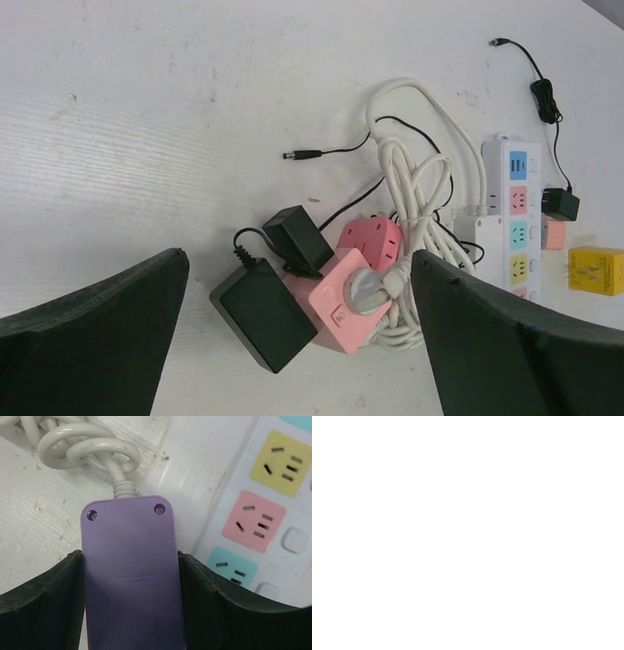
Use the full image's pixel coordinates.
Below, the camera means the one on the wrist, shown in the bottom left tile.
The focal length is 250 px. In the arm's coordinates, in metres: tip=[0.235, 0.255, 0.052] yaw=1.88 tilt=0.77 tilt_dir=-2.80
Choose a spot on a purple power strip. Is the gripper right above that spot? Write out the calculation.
Purple power strip: at (128, 543)
Going straight down, the gripper lands at: (132, 555)
Offset right in the picture ≈ 0.000 m
Offset up in the picture ≈ 0.012 m
Picture right, in the arm's axes = (cos(yaw), sin(yaw)) = (cos(1.88), sin(1.88)) = (-0.304, 0.953)
Picture up, in the arm's axes = (-sin(yaw), cos(yaw)) = (-0.953, -0.304)
Move = offset right × picture right + offset up × picture up = 0.000 × (-0.304, 0.953) + 0.012 × (-0.953, -0.304) = (-0.011, -0.004) m
New position = tip + move = (0.235, 0.255) + (-0.011, -0.004) = (0.224, 0.251) m
Length of the move = √((-0.011)² + (-0.004)²) = 0.012 m
Lined up (within 0.02 m)? 0.012 < 0.02, so yes
